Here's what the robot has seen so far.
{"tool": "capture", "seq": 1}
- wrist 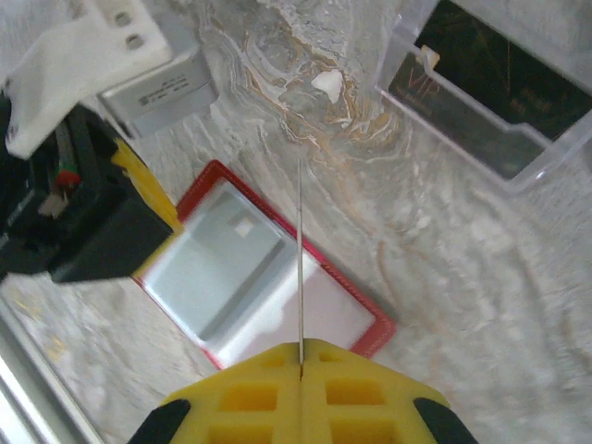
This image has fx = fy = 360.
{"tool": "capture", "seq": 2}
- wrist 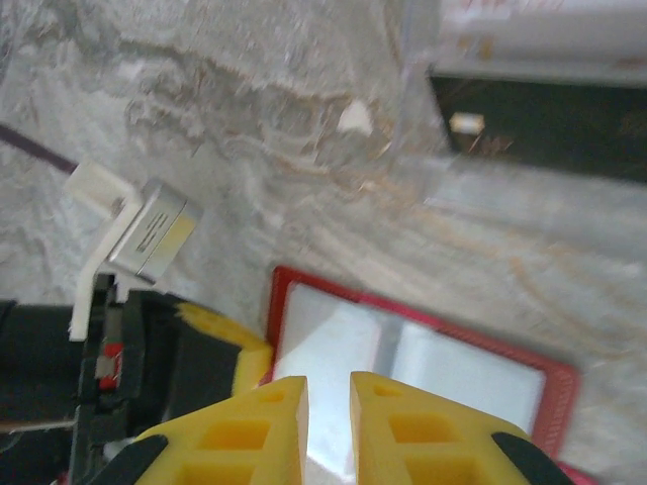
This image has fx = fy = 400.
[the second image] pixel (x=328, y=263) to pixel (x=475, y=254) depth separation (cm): 4.5
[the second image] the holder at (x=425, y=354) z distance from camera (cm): 18.8
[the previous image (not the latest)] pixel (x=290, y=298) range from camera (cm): 23.1
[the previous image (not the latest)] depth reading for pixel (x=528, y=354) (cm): 19.7
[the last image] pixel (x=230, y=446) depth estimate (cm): 7.2
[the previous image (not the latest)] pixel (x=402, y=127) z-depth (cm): 21.8
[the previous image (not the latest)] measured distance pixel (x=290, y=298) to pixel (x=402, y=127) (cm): 12.6
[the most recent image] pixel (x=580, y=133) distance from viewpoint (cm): 12.7
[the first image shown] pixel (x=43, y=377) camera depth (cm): 27.7
